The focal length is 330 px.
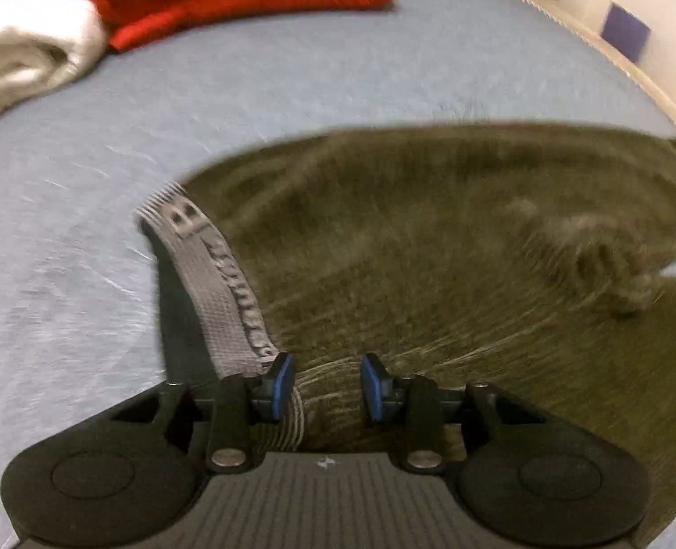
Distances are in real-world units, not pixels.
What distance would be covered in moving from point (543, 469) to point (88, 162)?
37.5 cm

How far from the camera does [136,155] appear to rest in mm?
246

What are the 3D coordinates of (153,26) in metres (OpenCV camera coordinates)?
(-0.305, -0.421, 0.380)

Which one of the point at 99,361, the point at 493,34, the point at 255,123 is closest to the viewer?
the point at 99,361

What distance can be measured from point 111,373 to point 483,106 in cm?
40.7

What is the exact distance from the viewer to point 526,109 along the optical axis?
31.6 centimetres

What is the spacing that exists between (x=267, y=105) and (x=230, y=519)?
12.36 inches

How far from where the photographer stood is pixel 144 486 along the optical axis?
0.153ft

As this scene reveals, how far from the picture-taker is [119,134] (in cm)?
26.3

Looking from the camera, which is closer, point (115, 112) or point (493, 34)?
point (115, 112)

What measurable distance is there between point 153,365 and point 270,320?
0.080m

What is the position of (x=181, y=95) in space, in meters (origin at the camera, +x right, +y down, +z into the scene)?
(-0.166, -0.194, 0.293)

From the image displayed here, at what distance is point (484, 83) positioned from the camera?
1.093ft

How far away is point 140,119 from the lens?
0.896 ft

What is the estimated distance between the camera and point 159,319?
0.174 metres

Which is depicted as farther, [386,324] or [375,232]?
[375,232]

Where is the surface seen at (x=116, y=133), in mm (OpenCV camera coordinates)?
(-224, -145, 263)

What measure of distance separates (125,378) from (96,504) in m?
0.148

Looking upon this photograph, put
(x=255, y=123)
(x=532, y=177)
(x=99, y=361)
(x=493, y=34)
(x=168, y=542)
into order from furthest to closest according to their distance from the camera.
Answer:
1. (x=493, y=34)
2. (x=255, y=123)
3. (x=532, y=177)
4. (x=99, y=361)
5. (x=168, y=542)

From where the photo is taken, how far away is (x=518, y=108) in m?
0.313

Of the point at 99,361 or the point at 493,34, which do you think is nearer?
the point at 99,361

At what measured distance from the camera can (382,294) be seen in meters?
0.172

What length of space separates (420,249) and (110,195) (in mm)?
242
